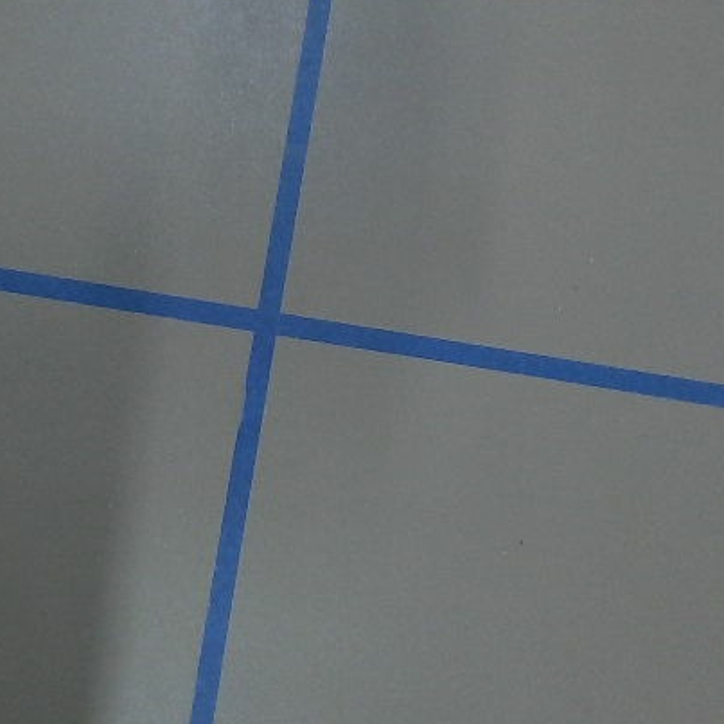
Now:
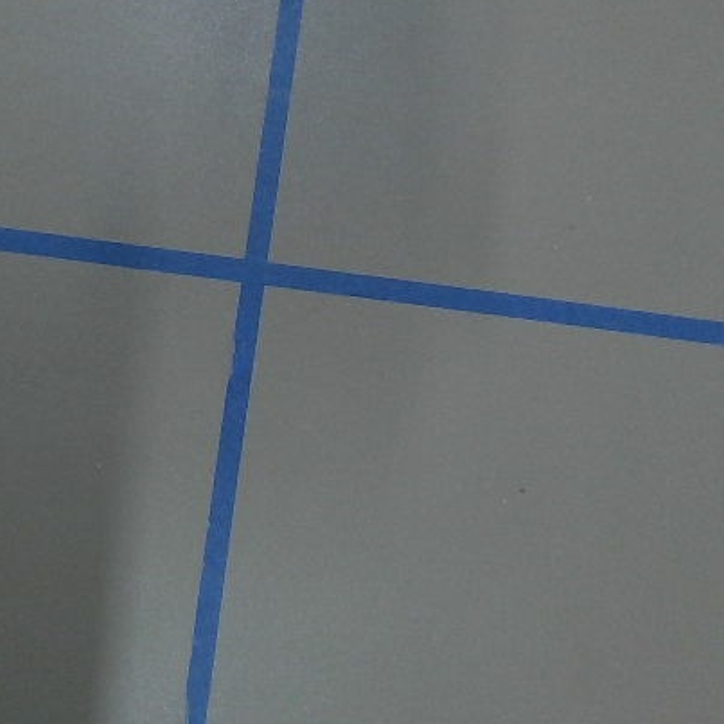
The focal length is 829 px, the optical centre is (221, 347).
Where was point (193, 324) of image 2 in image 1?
[205, 371]
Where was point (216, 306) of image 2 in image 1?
[229, 354]
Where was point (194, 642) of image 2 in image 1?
[197, 682]
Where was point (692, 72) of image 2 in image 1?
[696, 140]
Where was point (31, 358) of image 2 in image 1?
[46, 399]
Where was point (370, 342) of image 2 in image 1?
[378, 393]
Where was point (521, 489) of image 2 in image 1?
[520, 541]
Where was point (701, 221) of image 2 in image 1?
[701, 286]
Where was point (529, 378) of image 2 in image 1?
[530, 433]
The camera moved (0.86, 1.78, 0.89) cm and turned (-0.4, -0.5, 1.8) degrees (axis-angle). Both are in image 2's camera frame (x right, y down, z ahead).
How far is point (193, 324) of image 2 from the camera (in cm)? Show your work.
Match in image 1: (205, 371)
Lens distortion: small
Without the rotation = (205, 371) rotated by (0.4, 0.5, -1.8) degrees = (213, 366)
Disparity in y = 366 − 324 = 42 px
Pixels from centre = 366 − 347 = 19 px
Depth = (focal length × move down − pixels from centre × move ahead) / disparity = (829 × 1.78 − 19 × 0.89) / 42 = (1475.62 − 16.91) / 42 = 1458.71 / 42 = 34.7 cm
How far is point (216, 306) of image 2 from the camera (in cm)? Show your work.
Match in image 1: (229, 354)
Lens distortion: small
Without the rotation = (229, 354) rotated by (0.4, 0.5, -1.8) degrees = (236, 348)
Disparity in y = 348 − 306 = 42 px
Pixels from centre = 348 − 347 = 1 px
Depth = (focal length × move down − pixels from centre × move ahead) / disparity = (829 × 1.78 − 1 × 0.89) / 42 = (1475.62 − 0.89) / 42 = 1474.73 / 42 = 35.1 cm
